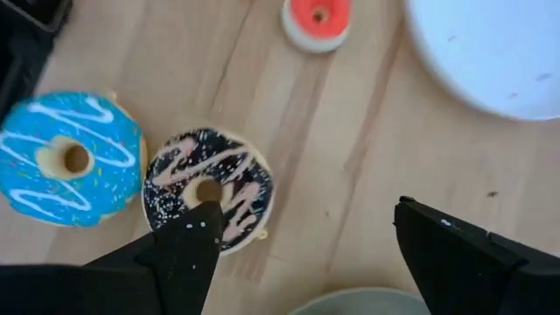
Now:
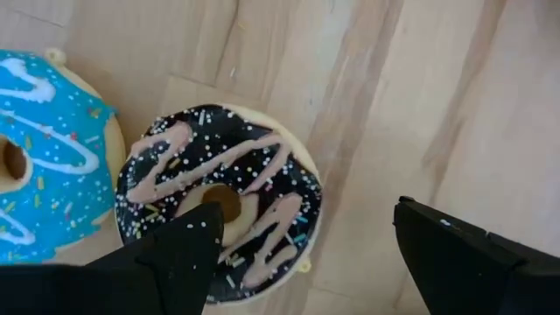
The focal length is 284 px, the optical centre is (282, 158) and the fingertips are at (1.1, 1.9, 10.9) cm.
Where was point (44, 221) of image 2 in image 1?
[99, 195]
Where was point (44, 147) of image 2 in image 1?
[104, 149]
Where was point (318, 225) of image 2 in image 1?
[270, 203]
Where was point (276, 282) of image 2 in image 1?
[244, 239]
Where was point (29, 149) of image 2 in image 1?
[95, 151]
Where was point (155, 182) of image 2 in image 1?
[171, 173]
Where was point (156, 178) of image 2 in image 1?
[171, 170]
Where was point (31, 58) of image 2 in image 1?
[100, 97]
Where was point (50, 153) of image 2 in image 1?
[107, 153]
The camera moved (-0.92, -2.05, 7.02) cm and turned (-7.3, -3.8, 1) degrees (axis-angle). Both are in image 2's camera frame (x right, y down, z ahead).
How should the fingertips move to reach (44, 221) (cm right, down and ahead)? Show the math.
Match in image 1: (99, 195)
Lens distortion: small
Without the rotation = (99, 195) rotated by (7.3, 3.8, -1) degrees = (126, 161)
Parallax in x = 126 − 44 = 82 px
Pixels from centre = 126 − 282 = -156 px
Depth = (focal length × move right − pixels from centre × move ahead) / parallax = (284 × (-0.92) − (-156) × 7.02) / 82 = (-261.28 − (-1095.12)) / 82 = 833.84 / 82 = 10.2 cm
Right of the camera ≈ -8.7 cm
Down from the camera ≈ 2.3 cm
From the fingertips = (right, down, depth) − fingertips = (-8.7, 2.3, 10.2) − (1.1, 1.9, 10.9) = (-9.8, 0.4, -0.7) cm
If I closed now, would that point be between the fingertips? no
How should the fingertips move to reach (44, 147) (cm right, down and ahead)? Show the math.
Match in image 1: (104, 149)
Lens distortion: small
Without the rotation = (104, 149) rotated by (7.3, 3.8, -1) degrees = (127, 116)
Parallax in x = 127 − 44 = 83 px
Pixels from centre = 127 − 282 = -155 px
Depth = (focal length × move right − pixels from centre × move ahead) / parallax = (284 × (-0.92) − (-155) × 7.02) / 83 = (-261.28 − (-1088.1)) / 83 = 826.82 / 83 = 10.0 cm
Right of the camera = (x − centre x) × depth / focal length = (44 − 282) × 10.0 / 284 = -8.4 cm
Down from the camera = (y − centre y) × depth / focal length = (147 − 158) × 10.0 / 284 = -0.4 cm
From the fingertips = (right, down, depth) − fingertips = (-8.4, -0.4, 10.0) − (1.1, 1.9, 10.9) = (-9.5, -2.3, -0.9) cm
If I closed now, would that point be between the fingertips? no
